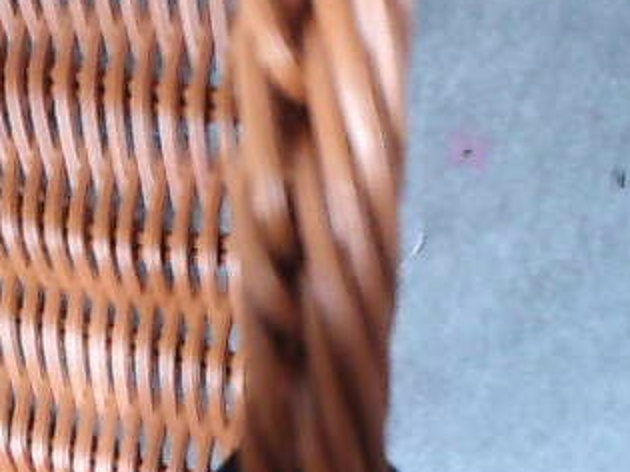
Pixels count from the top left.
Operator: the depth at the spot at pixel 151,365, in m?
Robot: Somewhere near 0.175 meters.
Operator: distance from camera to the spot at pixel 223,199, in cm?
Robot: I'd say 16.5 centimeters.
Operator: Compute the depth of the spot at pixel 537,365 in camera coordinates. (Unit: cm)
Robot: The depth is 23.8 centimeters.
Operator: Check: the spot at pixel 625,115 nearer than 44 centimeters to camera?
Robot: yes
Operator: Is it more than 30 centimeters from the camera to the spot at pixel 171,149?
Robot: no
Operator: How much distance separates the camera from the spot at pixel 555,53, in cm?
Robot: Roughly 21.9 centimeters from the viewpoint.
